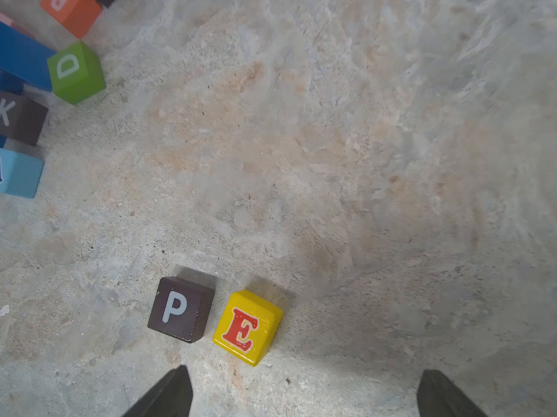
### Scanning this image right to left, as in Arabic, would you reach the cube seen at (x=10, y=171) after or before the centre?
after

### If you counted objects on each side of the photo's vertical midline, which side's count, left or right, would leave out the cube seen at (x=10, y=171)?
right

